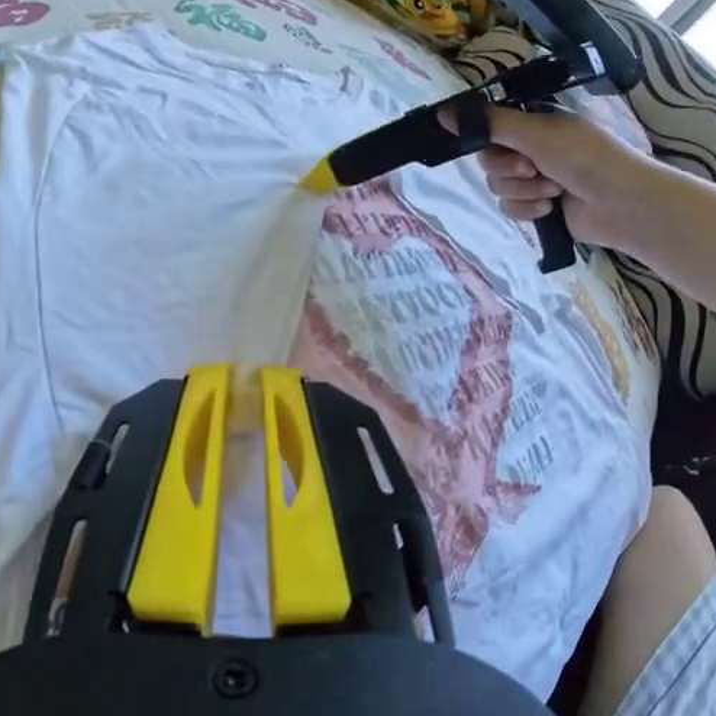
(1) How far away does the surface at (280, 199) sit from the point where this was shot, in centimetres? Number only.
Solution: 24.7
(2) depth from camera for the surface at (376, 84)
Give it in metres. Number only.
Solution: 0.464
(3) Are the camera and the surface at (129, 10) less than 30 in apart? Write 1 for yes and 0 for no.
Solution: 1
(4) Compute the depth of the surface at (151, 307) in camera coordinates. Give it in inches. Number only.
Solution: 6.5
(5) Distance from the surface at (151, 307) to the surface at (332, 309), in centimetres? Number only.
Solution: 10.1
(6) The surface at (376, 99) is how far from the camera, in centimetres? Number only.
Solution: 43.0
